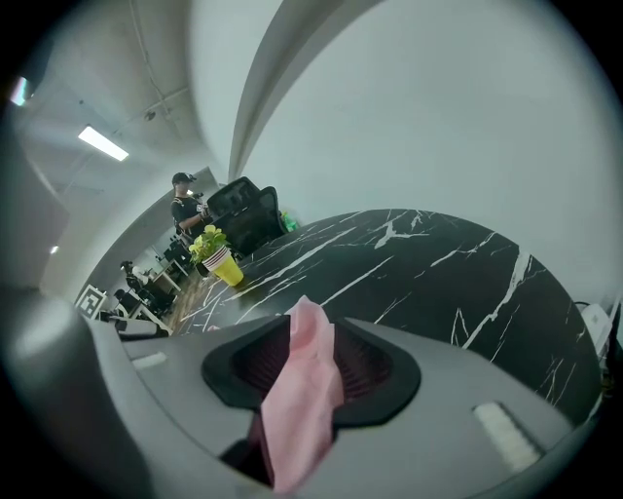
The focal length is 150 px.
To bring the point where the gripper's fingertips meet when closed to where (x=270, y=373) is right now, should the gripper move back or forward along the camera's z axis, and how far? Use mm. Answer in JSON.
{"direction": "back", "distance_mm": 31}

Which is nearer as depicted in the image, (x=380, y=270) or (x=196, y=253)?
(x=380, y=270)

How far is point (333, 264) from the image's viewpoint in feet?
0.88

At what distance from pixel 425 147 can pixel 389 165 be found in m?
0.16

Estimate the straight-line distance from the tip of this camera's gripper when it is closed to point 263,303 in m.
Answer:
0.19

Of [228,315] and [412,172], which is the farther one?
[412,172]

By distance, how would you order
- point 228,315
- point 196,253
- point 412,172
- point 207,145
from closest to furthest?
point 228,315 → point 196,253 → point 412,172 → point 207,145

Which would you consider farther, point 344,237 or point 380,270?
point 344,237

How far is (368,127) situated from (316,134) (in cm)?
30.6

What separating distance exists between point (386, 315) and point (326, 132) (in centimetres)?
77.9

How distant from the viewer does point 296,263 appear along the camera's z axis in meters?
0.32

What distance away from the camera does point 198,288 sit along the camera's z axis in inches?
102.22

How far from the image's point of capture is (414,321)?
12.8 cm

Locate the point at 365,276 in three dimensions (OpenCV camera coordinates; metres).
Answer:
(0.075, 0.048, 0.211)

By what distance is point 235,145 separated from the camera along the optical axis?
1320mm

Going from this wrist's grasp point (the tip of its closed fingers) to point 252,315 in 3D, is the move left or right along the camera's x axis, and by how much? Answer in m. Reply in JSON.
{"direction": "left", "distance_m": 0.110}

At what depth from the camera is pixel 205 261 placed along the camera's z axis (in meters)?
0.32

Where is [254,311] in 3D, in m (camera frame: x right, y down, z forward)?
(-0.115, 0.127, 0.252)

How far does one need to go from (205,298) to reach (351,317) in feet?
1.50

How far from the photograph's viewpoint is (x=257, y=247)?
109.0cm

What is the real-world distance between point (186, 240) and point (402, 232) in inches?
79.09

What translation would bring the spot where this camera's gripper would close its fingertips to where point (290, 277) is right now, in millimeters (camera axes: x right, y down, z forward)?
(-44, 14, 187)

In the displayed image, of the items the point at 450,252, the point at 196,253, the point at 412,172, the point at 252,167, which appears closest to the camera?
the point at 450,252

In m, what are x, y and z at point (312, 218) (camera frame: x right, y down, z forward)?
(-0.023, -0.233, 1.314)

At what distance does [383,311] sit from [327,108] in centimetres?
77.1

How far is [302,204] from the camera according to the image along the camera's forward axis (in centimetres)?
128.0

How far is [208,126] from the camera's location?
4.882ft
